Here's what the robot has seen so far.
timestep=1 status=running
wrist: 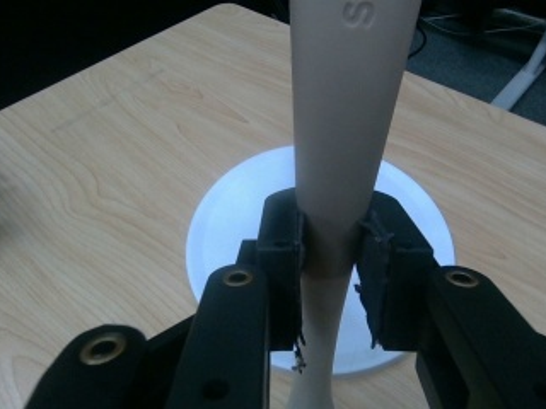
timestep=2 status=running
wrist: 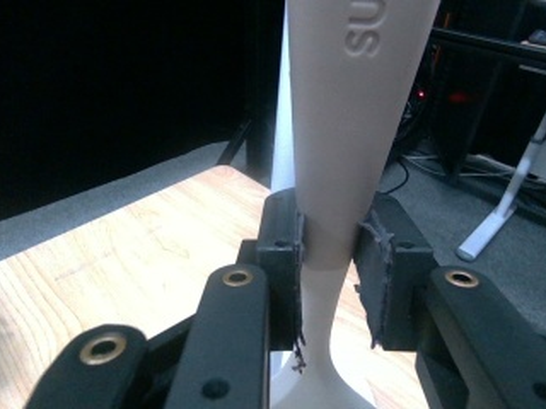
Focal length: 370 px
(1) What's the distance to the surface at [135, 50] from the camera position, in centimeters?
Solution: 128 centimeters
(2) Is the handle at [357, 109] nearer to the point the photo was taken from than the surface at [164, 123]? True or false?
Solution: true
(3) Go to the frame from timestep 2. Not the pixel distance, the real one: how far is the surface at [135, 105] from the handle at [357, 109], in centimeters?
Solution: 145 centimeters
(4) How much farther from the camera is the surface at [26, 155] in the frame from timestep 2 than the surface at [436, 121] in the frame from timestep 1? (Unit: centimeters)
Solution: 82 centimeters
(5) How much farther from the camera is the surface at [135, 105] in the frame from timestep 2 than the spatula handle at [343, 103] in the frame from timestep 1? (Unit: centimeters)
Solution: 131 centimeters
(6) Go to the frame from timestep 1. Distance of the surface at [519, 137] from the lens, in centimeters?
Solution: 37 centimeters
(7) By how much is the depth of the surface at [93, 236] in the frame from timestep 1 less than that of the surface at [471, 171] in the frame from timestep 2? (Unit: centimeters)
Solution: 143 centimeters
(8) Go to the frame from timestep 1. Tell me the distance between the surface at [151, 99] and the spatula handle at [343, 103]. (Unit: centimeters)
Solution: 41 centimeters
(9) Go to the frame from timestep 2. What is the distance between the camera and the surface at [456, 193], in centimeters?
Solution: 166 centimeters
